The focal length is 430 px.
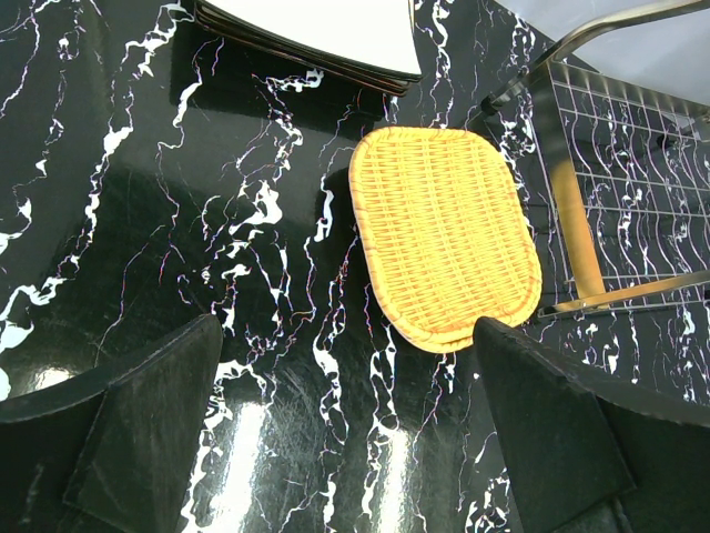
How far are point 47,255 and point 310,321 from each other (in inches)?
7.62

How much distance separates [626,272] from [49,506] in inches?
25.45

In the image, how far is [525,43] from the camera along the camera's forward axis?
1.950ft

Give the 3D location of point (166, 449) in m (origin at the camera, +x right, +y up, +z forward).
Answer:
(-0.046, -0.043, 0.103)

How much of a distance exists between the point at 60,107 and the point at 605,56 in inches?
27.54

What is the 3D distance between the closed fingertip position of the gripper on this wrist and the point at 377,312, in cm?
24.6

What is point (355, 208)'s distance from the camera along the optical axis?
358 mm

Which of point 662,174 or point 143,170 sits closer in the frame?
point 143,170

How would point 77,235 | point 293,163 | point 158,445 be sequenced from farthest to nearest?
point 293,163, point 77,235, point 158,445

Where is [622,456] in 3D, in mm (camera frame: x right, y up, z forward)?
(43, -30, 69)

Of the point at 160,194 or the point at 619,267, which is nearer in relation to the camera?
the point at 160,194

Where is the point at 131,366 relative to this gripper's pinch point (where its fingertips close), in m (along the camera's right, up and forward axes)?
(-0.048, -0.002, -0.055)

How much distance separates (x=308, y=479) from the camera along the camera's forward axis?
333mm

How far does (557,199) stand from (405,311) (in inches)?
9.06

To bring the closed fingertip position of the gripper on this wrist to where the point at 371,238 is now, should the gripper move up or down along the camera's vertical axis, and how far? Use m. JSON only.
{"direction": "up", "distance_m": 0.046}

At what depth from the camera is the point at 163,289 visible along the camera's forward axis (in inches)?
12.58

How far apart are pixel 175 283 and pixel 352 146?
21.2 centimetres

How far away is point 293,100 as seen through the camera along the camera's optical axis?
0.408 meters

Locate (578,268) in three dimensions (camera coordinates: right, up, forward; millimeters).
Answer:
(226, 3, 438)

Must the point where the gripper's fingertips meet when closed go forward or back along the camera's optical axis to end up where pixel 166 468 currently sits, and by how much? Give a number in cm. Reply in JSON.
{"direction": "back", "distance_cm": 4.6}

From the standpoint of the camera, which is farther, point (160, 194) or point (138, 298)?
point (160, 194)

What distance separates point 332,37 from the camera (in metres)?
0.373

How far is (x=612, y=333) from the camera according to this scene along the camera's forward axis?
528 mm

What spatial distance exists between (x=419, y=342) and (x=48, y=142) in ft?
1.053

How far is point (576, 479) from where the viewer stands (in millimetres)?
83

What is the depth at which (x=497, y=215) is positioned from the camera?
44.9 centimetres

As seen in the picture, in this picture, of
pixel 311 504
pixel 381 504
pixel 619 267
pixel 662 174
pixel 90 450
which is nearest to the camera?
pixel 90 450
